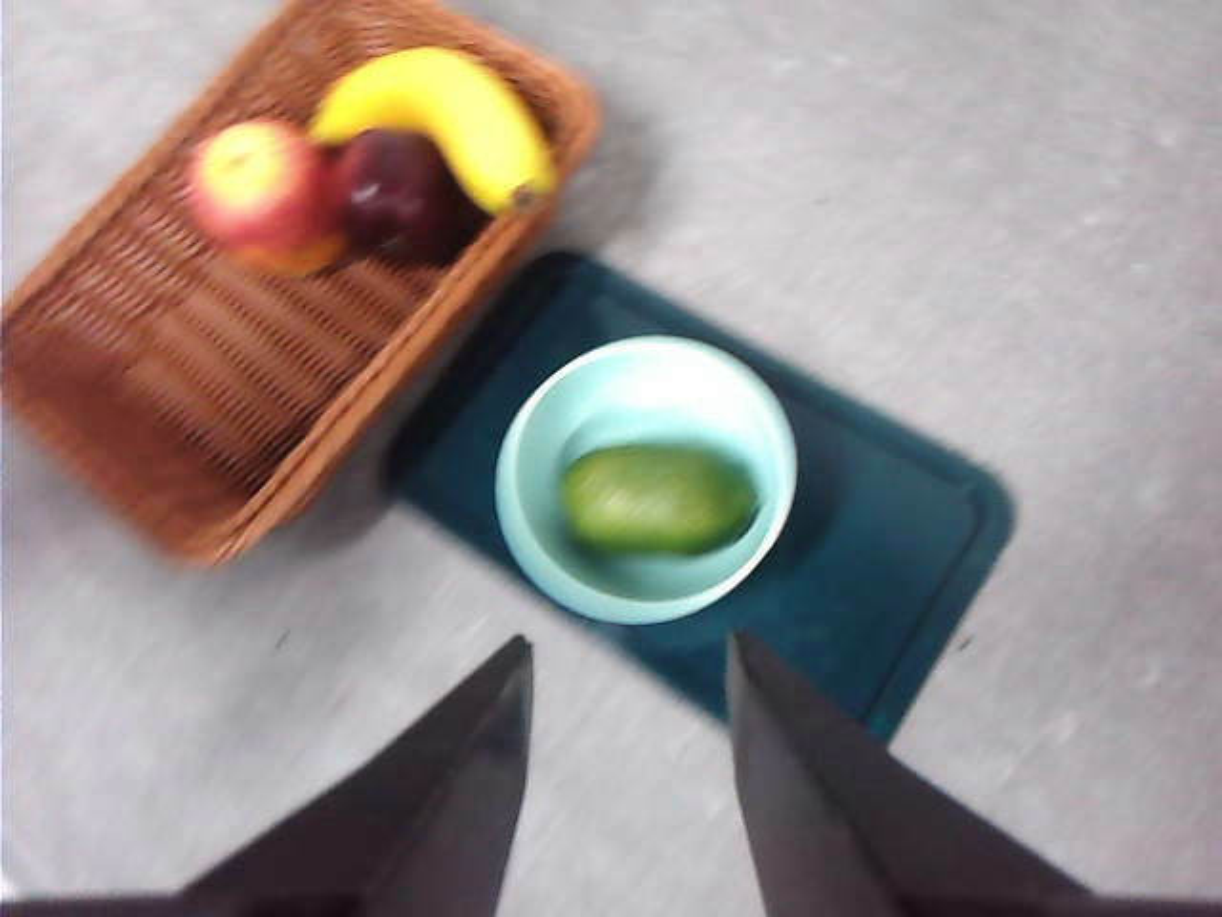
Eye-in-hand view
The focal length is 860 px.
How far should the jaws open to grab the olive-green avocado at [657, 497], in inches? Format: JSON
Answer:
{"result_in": 1.8}
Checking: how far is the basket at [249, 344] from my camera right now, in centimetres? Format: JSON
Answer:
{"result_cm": 45.2}
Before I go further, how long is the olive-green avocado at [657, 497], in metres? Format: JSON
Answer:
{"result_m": 0.084}
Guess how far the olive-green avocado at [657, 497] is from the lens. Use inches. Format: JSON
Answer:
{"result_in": 13.8}
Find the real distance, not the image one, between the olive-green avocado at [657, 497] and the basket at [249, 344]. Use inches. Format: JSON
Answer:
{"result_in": 9.6}
